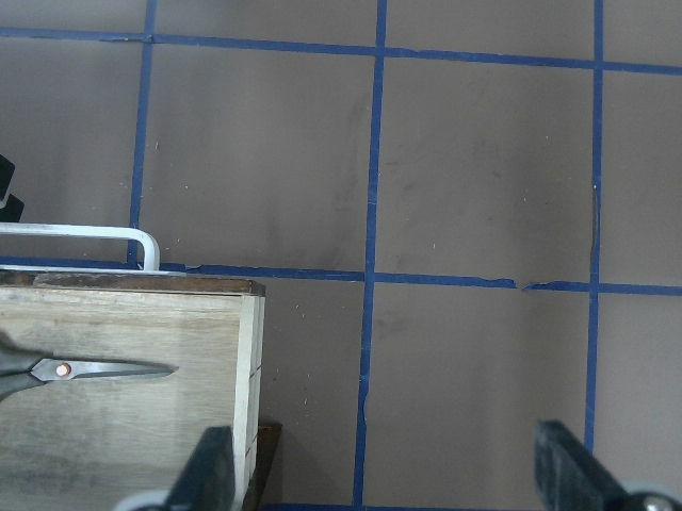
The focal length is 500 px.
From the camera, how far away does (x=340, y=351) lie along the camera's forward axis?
504 millimetres

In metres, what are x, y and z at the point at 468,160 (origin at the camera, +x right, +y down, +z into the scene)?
(0.131, -0.101, 0.515)

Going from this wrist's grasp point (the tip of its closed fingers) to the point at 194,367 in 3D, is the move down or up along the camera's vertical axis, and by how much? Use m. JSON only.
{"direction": "down", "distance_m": 0.027}

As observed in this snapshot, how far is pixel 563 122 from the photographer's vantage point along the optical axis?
0.52 meters

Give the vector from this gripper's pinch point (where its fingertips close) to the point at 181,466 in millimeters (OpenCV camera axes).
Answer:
(-133, 100, 211)

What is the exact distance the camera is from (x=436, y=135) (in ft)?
1.69

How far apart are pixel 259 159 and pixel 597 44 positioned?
37.8 cm

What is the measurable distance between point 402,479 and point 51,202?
1.485ft

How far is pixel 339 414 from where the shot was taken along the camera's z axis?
50.2 cm

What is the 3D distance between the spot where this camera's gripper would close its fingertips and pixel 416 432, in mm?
370

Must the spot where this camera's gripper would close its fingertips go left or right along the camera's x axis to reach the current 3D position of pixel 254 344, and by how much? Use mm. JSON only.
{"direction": "left", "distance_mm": 74}

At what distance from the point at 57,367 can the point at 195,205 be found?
0.662 feet

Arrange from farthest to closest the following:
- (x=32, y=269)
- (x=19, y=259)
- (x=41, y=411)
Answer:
(x=19, y=259)
(x=41, y=411)
(x=32, y=269)

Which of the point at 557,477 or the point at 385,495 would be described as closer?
the point at 557,477

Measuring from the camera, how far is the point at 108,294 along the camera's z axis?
0.38 m

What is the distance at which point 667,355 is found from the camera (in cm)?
51.6

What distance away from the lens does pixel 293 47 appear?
0.51 m

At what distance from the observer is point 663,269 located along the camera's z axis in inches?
20.42

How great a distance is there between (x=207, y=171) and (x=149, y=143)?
65mm

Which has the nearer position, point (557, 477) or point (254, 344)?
point (557, 477)

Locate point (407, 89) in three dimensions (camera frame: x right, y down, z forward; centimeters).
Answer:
(6.8, -17.4, 51.6)

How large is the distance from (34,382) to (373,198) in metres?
0.34

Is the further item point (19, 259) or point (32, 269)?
point (19, 259)

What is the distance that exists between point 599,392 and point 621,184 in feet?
0.72

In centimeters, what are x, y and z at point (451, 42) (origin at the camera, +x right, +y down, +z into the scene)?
(11.4, -22.6, 51.8)

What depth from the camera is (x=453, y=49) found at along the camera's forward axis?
51.8 cm

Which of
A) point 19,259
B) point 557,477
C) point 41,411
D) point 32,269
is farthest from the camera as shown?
point 19,259
